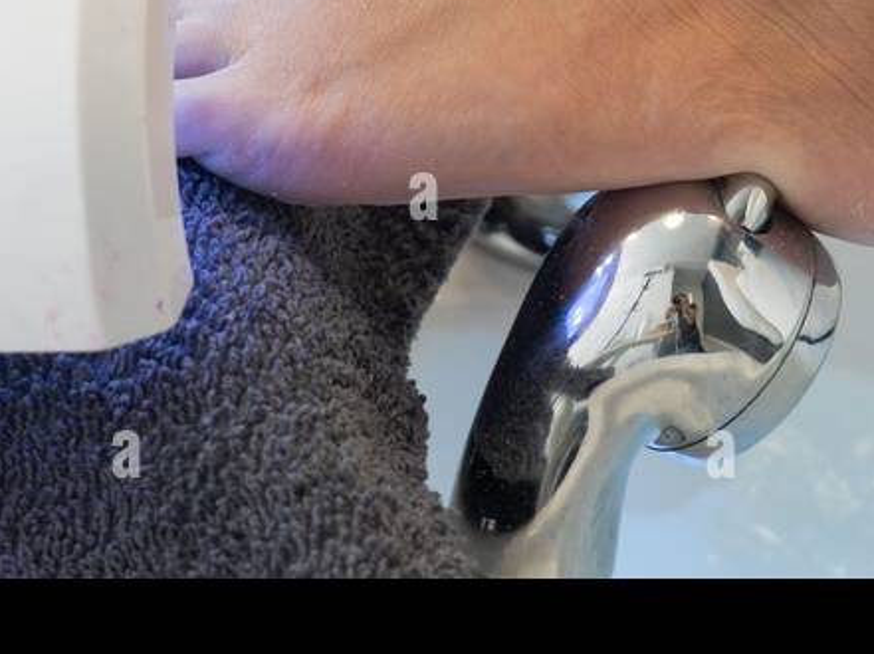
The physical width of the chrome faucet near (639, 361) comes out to 67 millimetres.
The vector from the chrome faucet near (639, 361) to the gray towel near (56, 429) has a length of 144 millimetres.
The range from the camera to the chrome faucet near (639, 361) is 946 millimetres.
